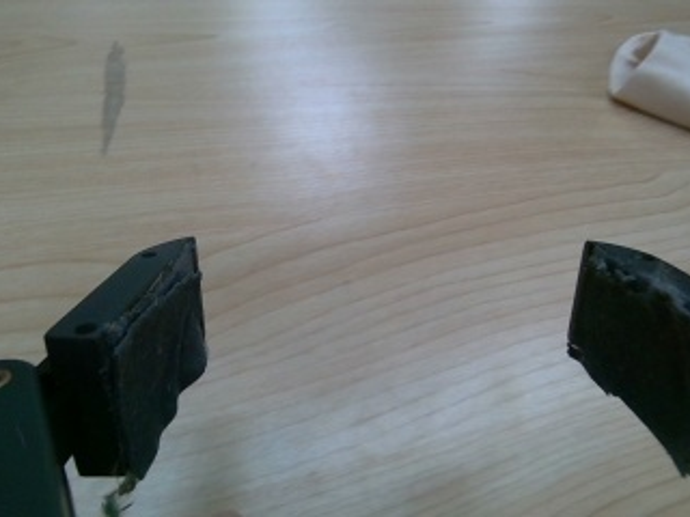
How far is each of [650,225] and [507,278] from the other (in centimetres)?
7.7

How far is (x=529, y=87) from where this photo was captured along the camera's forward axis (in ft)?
0.837

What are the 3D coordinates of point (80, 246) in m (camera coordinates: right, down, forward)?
(-0.089, -0.004, 0.156)

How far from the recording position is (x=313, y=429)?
0.127m

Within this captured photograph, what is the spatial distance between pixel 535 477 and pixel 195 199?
0.144m

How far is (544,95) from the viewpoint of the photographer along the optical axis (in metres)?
0.251

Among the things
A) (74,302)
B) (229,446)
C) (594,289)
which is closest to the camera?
(594,289)

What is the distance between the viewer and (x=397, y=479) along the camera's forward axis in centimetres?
12.1

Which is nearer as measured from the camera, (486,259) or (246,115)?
(486,259)

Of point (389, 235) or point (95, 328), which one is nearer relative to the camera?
point (95, 328)

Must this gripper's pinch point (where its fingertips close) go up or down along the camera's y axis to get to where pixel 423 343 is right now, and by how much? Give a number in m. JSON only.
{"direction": "down", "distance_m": 0.019}

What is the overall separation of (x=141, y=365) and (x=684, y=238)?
0.210m

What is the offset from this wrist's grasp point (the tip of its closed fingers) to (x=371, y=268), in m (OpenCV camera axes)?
(0.001, -0.004, 0.050)

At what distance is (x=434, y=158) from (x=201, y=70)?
123mm

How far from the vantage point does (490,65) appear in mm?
265

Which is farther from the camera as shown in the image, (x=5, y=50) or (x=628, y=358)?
(x=5, y=50)

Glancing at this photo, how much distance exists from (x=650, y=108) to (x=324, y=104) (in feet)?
0.562

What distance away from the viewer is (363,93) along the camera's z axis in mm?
232

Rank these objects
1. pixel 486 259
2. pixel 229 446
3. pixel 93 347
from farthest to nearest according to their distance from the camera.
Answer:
pixel 486 259 > pixel 229 446 > pixel 93 347

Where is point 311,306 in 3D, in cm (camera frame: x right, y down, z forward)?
(-1.1, 1.6, 15.1)

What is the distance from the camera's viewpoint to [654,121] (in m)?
0.247

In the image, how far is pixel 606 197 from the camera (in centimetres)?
20.2

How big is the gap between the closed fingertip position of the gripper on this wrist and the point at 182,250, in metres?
0.047

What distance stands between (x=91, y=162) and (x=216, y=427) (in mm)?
120

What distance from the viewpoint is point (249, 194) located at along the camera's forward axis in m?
0.180

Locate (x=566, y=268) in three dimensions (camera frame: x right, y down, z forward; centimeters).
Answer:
(8.2, 0.4, 17.4)

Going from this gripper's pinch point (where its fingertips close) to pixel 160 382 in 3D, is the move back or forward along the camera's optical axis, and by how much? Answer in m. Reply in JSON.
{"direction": "back", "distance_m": 0.035}
